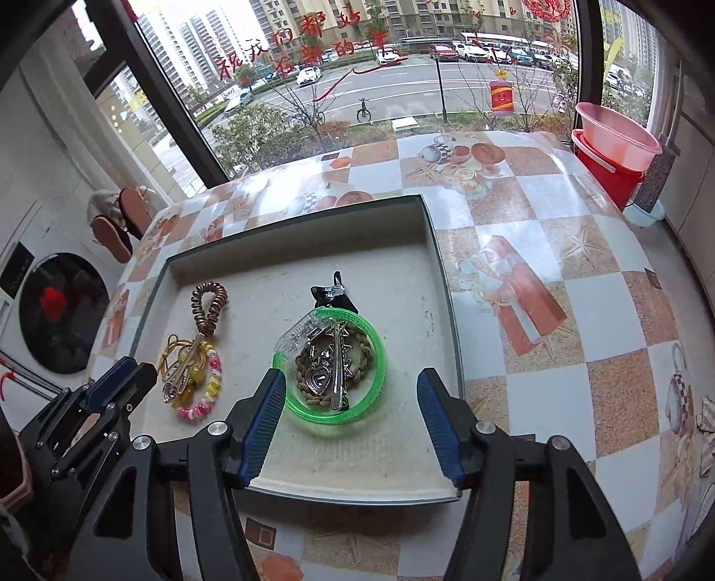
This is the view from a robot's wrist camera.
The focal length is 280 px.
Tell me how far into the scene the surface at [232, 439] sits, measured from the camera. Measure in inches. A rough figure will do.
I'd say 3 in.
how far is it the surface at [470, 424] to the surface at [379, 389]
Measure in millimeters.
Roughly 82 mm.
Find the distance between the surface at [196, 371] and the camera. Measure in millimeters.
Around 200 mm.
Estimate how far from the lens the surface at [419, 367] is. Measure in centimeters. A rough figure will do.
It's 17 cm away.
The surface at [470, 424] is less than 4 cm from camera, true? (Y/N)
N
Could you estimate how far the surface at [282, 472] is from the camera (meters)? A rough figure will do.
0.15 m.
